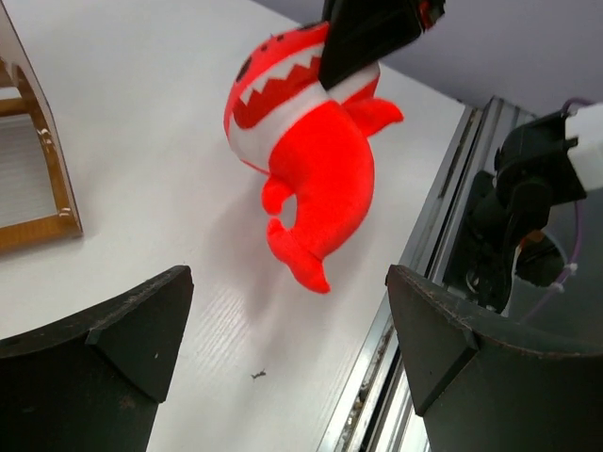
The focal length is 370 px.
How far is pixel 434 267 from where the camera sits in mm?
418

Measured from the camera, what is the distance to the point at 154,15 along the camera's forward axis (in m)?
0.56

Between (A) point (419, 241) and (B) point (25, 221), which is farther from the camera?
(A) point (419, 241)

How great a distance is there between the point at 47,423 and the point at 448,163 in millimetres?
535

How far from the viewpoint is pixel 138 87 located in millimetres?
473

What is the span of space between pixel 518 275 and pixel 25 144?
573 mm

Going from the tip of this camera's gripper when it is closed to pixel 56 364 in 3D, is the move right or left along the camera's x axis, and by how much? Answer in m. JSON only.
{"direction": "left", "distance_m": 0.041}

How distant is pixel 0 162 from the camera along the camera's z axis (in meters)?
0.37

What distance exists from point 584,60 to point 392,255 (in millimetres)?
436

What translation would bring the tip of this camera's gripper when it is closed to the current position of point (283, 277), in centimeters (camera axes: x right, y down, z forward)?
(-1.5, 3.0, 22.1)

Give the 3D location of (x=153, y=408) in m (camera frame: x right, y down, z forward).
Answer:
(-0.046, 0.054, 0.112)

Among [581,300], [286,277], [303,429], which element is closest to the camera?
[303,429]

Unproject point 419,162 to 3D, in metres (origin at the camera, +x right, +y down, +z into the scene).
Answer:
(0.159, -0.095, 0.506)

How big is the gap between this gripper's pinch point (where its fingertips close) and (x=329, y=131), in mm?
131

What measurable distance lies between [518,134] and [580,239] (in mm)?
216

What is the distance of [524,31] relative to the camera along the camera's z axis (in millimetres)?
544

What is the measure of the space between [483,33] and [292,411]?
604 mm

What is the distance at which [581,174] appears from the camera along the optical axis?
319 mm

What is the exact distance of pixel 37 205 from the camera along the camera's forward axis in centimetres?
35.5

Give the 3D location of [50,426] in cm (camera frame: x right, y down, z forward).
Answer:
(-4.8, 3.7, 6.9)

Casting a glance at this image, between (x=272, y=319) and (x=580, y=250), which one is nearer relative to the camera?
(x=272, y=319)

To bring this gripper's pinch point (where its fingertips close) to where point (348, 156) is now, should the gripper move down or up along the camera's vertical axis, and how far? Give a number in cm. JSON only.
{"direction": "up", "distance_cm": 6.5}

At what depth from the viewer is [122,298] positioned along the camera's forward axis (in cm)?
10.6

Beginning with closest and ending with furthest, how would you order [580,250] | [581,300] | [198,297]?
1. [198,297]
2. [581,300]
3. [580,250]

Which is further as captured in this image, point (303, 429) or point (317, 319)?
point (317, 319)

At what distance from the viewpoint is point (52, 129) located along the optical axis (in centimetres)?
36.3

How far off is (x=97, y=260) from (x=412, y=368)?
12.50 inches
